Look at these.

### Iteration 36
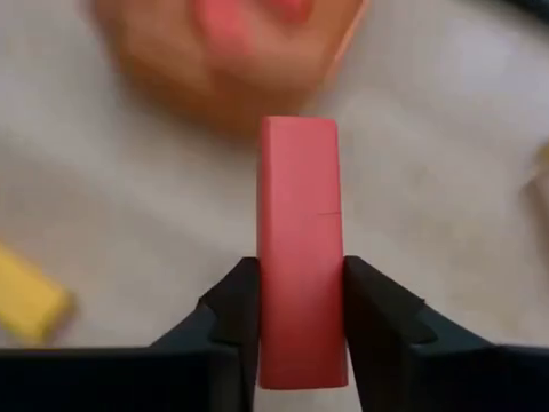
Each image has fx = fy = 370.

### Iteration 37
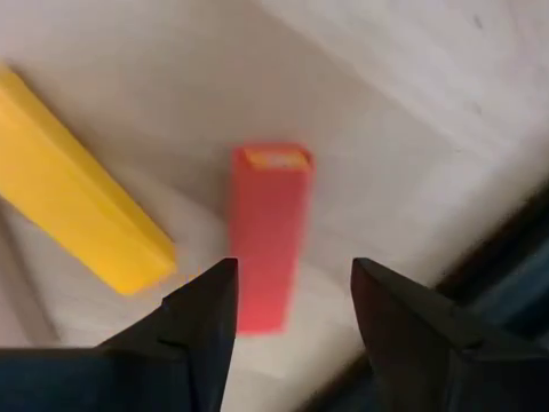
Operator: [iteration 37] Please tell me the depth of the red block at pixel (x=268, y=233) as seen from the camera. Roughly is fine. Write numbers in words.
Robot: Twelve centimetres

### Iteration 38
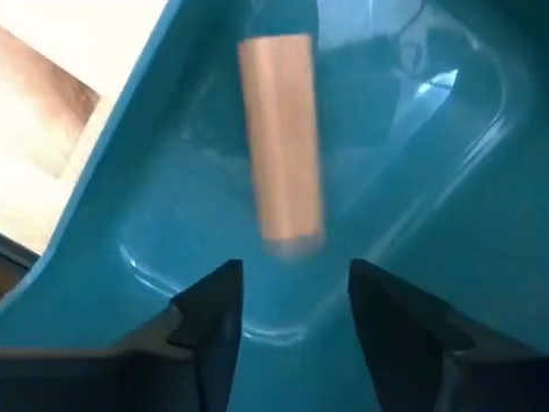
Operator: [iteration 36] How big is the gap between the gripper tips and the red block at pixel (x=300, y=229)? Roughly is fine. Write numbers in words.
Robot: Two centimetres
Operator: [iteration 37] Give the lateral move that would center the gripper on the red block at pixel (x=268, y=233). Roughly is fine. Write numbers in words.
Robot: Left by one centimetre
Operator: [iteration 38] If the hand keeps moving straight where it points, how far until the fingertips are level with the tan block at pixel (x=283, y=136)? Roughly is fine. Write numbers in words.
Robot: Four centimetres
